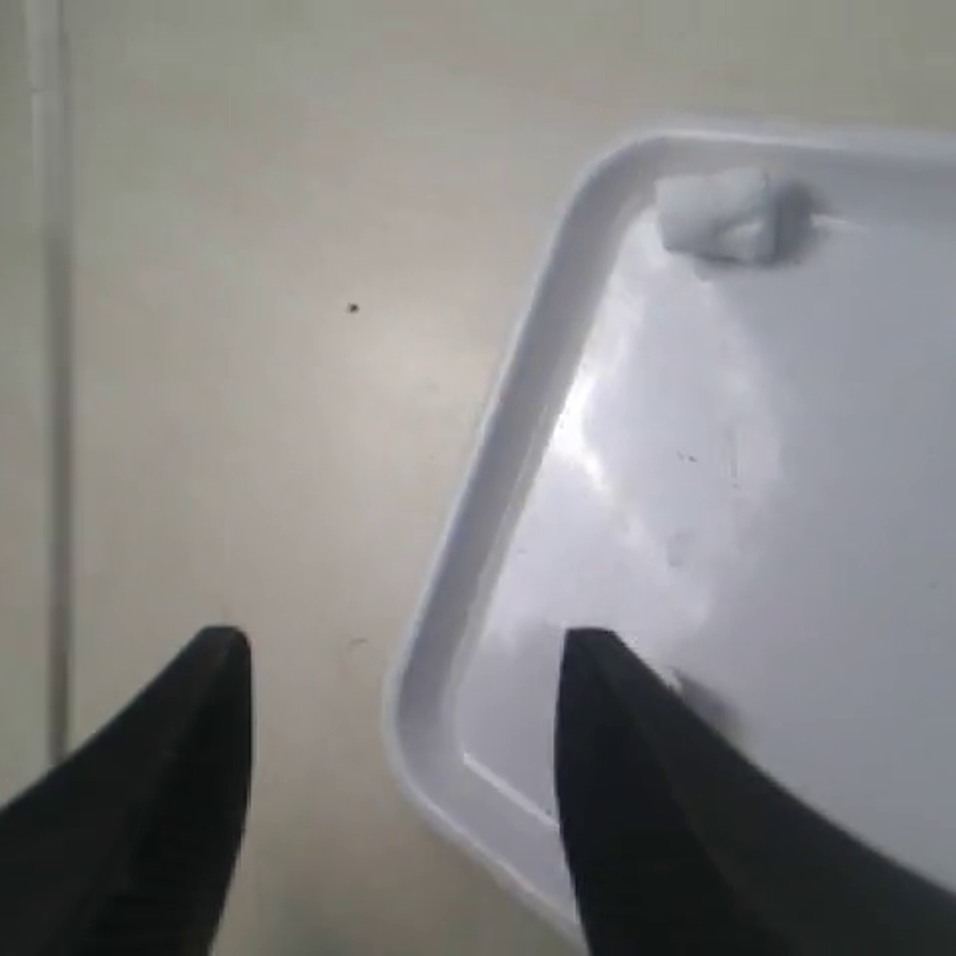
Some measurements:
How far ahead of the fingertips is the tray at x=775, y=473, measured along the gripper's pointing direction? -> Close to 10.3 centimetres.
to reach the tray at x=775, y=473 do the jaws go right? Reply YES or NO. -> YES.
